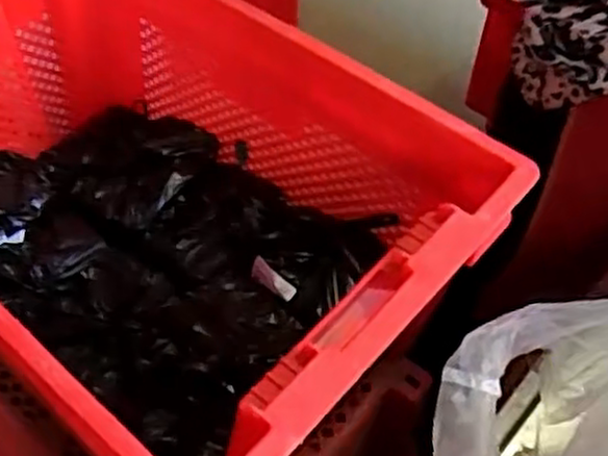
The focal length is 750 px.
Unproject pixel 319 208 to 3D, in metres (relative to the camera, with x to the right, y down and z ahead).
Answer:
(0.014, -0.024, 0.906)

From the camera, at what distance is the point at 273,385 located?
564 mm

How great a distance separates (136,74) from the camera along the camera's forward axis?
38.50 inches

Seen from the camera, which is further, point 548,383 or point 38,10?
point 38,10

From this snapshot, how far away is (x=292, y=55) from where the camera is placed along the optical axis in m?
0.79

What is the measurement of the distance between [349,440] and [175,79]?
1.593 feet

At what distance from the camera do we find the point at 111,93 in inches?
39.39

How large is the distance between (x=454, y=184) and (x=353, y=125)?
113mm

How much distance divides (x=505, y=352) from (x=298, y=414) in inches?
6.12

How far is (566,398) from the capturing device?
1.883 feet

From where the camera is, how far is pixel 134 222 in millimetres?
881

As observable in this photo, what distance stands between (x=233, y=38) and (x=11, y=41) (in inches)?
10.25

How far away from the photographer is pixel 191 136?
0.95 m

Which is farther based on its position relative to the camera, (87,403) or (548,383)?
(548,383)

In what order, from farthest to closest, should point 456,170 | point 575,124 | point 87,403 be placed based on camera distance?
point 575,124
point 456,170
point 87,403

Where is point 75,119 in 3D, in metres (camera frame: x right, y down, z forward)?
(-0.324, -0.155, 1.023)

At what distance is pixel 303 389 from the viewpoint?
1.806 ft

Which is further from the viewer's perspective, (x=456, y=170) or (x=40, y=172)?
(x=40, y=172)

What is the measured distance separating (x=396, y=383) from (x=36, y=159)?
53.4 cm

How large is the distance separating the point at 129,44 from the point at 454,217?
506mm

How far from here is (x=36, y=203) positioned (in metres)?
0.86

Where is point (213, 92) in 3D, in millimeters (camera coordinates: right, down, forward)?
(-112, -168, 917)

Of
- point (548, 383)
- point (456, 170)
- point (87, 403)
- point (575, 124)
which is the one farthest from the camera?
point (575, 124)
